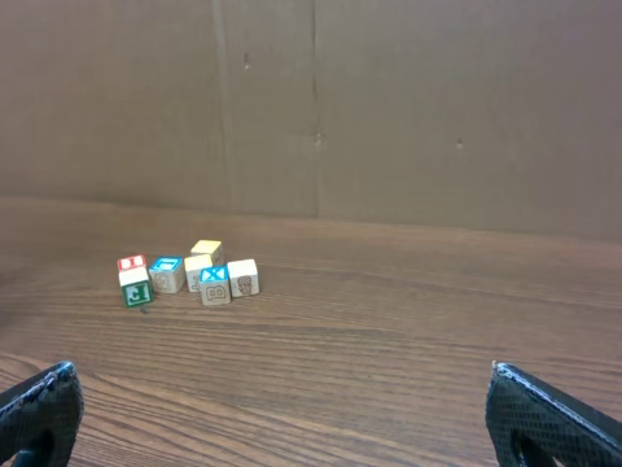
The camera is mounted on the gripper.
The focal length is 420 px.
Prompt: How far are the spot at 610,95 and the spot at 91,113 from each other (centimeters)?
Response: about 75.6 cm

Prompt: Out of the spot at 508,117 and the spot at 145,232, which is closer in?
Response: the spot at 508,117

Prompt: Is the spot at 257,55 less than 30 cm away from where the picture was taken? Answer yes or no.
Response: no

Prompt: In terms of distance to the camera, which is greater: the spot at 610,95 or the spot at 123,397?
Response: the spot at 610,95

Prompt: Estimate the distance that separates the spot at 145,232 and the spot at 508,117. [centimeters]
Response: about 53.0 cm

